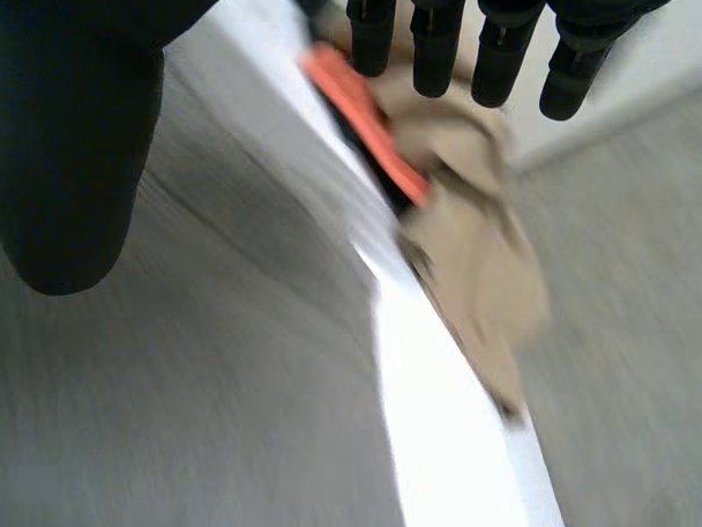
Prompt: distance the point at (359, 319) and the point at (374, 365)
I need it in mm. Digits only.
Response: 32

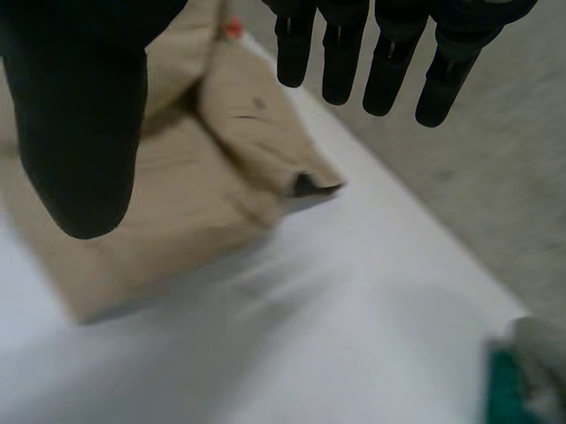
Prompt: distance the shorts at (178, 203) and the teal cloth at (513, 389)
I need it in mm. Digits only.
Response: 332

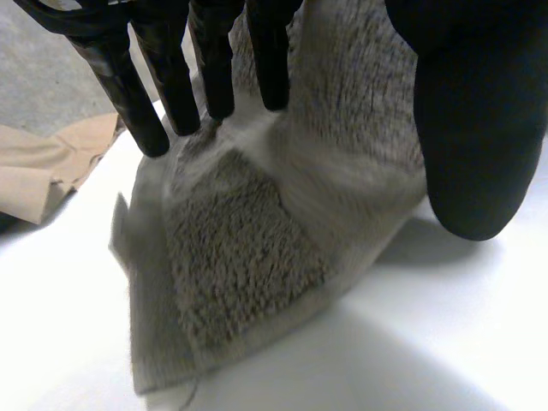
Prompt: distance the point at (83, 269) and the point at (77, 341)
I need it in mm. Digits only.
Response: 51

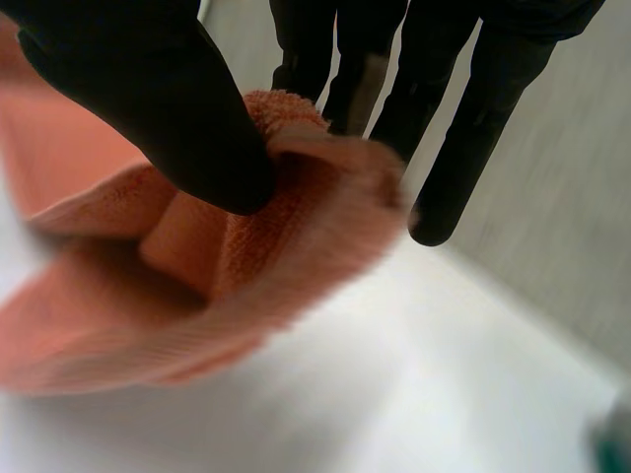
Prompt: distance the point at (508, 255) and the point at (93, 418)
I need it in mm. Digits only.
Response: 616

